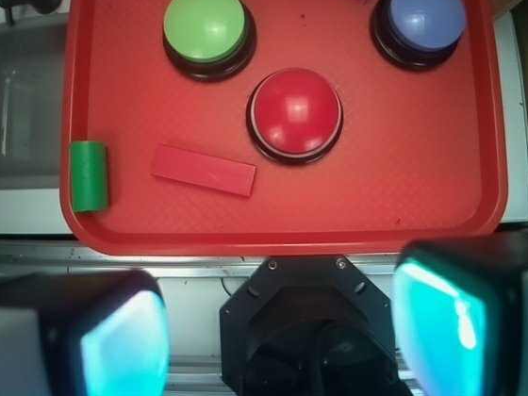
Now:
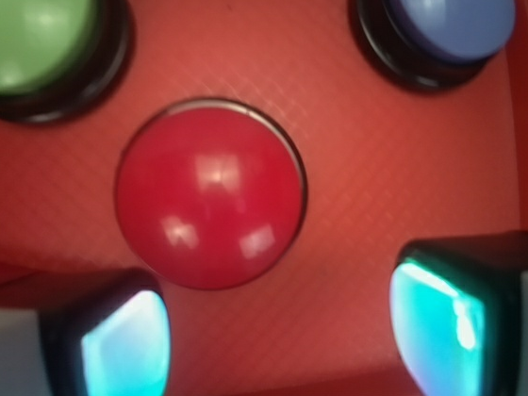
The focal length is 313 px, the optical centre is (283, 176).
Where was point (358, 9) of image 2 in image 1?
[374, 25]
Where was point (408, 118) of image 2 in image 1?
[403, 84]
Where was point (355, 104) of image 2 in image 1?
[371, 76]
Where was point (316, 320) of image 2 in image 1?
[345, 193]
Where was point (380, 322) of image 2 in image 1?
[383, 200]
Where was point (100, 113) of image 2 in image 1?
[239, 76]
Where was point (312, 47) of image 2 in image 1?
[348, 45]
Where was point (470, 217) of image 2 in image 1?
[442, 144]
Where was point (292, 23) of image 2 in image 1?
[338, 32]
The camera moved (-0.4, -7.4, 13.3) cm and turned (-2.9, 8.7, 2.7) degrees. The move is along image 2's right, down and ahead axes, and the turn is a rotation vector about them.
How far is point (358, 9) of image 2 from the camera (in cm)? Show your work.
Same point in image 1: (374, 25)
Lens distortion: small
Without the rotation = (374, 25) rotated by (2.9, -8.7, -2.7) degrees = (318, 7)
Disparity in x = 318 - 358 = -40 px
Pixels from centre = 318 - 283 = 35 px
Depth = (focal length × move right - pixels from centre × move ahead) / disparity = (313 × (-0.4) - 35 × 13.3) / (-40) = (-125.2 - 465.5) / (-40) = -590.7 / (-40) = 14.8 cm
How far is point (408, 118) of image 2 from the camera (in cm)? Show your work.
Same point in image 1: (403, 84)
Lens distortion: small
Without the rotation = (403, 84) rotated by (2.9, -8.7, -2.7) degrees = (348, 67)
Disparity in x = 348 - 408 = -60 px
Pixels from centre = 348 - 283 = 65 px
Depth = (focal length × move right - pixels from centre × move ahead) / disparity = (313 × (-0.4) - 65 × 13.3) / (-60) = (-125.2 - 864.5) / (-60) = -989.7 / (-60) = 16.5 cm
